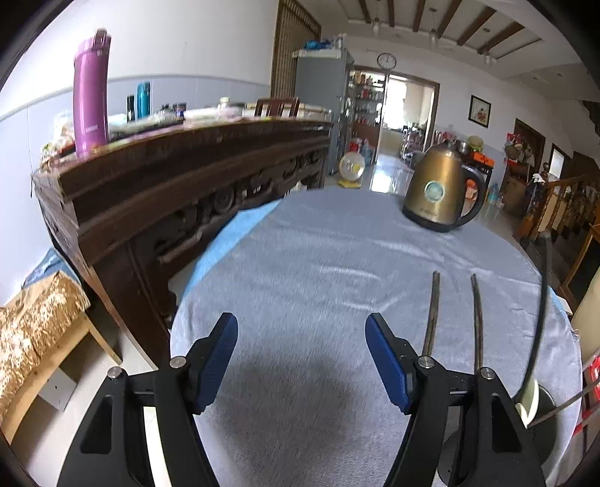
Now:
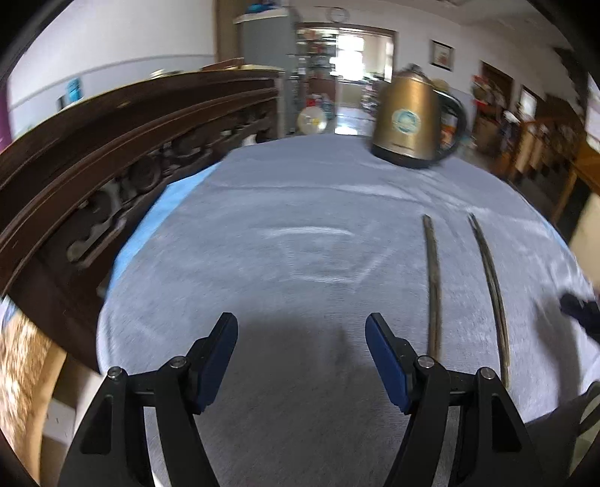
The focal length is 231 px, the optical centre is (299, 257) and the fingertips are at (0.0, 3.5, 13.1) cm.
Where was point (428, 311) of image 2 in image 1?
[424, 338]
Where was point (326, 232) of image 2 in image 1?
[361, 275]
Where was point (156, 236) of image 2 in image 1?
[233, 253]
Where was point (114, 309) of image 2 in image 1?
[196, 300]
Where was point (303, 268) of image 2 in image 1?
[344, 297]
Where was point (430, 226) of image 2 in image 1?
[438, 280]
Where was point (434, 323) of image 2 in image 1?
[427, 346]
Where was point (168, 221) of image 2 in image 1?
[242, 243]
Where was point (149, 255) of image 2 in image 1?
[227, 266]
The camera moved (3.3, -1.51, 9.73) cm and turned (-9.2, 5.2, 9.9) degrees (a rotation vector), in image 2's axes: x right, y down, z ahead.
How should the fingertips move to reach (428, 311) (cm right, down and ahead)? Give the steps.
Same point in image 1: (424, 338)
Lens distortion: too large to triangulate
Depth by eye: about 18.1 cm
Right of the camera: about 11.7 cm
Down from the camera: about 4.9 cm
From the fingertips = (right, down, depth) - fingertips = (11.7, 4.9, 18.1) - (0.0, 3.5, 13.1) = (11.7, 1.4, 5.0) cm
Between the fingers? no
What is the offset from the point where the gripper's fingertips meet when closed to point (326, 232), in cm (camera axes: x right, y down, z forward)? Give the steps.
Same point in image 1: (361, 275)
Lens distortion: too large to triangulate
Depth by eye: about 25.8 cm
Right of the camera = (x - centre x) * depth / focal length = (326 - 299) * 25.8 / 231 = 3.0 cm
Down from the camera = (y - centre y) * depth / focal length = (232 - 257) * 25.8 / 231 = -2.8 cm
From the fingertips = (right, down, depth) - fingertips = (3.0, -2.8, 25.8) - (0.0, 3.5, 13.1) = (3.0, -6.3, 12.7) cm
Between the fingers? no
